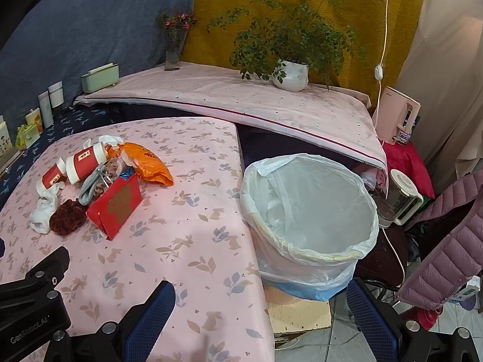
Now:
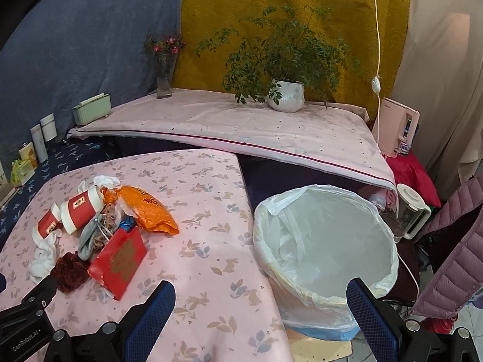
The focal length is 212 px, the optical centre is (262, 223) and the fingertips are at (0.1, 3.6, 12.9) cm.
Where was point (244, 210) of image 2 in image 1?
[236, 170]
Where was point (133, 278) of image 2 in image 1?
[126, 221]
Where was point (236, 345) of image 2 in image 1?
[212, 284]
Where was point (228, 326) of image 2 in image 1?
[207, 266]
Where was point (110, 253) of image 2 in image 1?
[109, 196]
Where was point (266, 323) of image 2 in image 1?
[243, 266]
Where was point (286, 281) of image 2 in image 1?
[265, 230]
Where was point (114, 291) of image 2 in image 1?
[108, 232]
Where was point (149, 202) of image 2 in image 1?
[149, 156]
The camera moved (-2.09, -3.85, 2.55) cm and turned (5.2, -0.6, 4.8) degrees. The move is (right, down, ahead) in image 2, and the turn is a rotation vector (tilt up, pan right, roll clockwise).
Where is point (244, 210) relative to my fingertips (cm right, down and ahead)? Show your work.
Same point in image 1: (236, 170)
Lens distortion: too large to triangulate
Depth by eye ~ 37.5 cm
Right of the camera = (x - centre x) * depth / focal length = (244 - 262) * 37.5 / 212 = -3.2 cm
Down from the camera = (y - centre y) * depth / focal length = (210 - 223) * 37.5 / 212 = -2.3 cm
From the fingertips = (right, down, depth) - fingertips = (-3.2, -2.3, 37.5) - (0.1, 3.6, 12.9) = (-3.3, -5.9, 24.6) cm
Between the fingers? no
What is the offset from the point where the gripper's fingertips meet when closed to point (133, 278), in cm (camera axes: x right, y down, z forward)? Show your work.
Same point in image 1: (126, 221)
Lens distortion: too large to triangulate
Depth by eye ~ 25.1 cm
Right of the camera ~ -18.2 cm
Down from the camera ~ 7.7 cm
From the fingertips = (right, down, depth) - fingertips = (-18.2, 7.7, 25.1) - (0.1, 3.6, 12.9) = (-18.3, 4.1, 12.2) cm
Between the fingers? no
